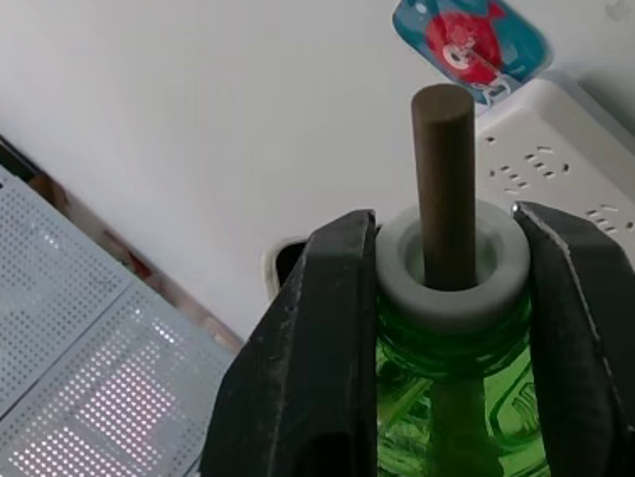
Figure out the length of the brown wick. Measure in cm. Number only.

2.6

